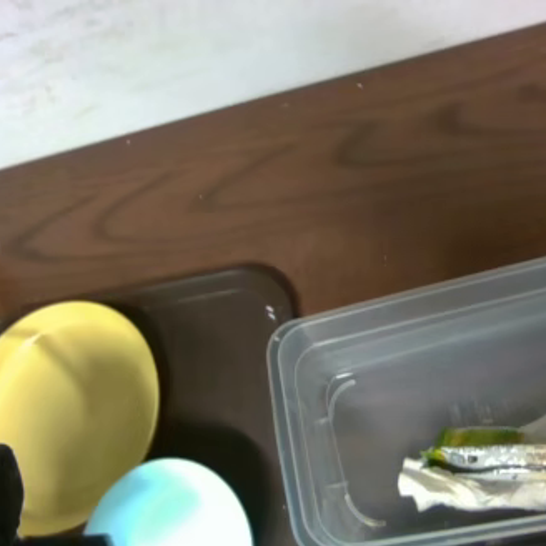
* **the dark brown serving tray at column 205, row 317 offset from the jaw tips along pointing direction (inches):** 13.0
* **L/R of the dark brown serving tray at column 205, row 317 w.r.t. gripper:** left
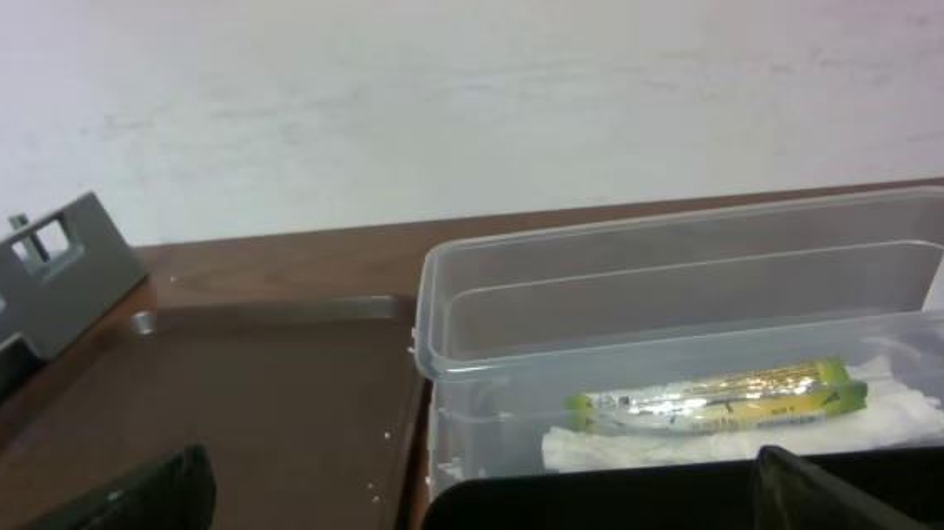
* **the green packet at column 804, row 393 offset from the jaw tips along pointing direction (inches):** 5.5
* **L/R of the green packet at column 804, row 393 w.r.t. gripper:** right
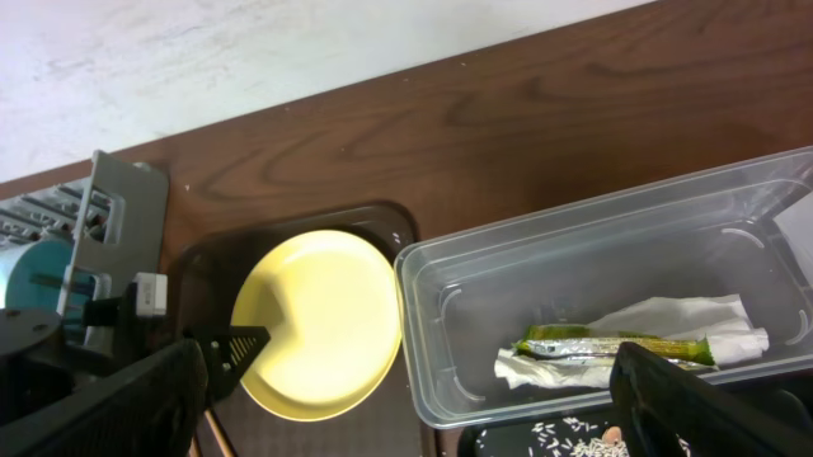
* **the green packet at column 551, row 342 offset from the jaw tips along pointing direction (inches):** 7.5
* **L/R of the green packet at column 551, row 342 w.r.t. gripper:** right
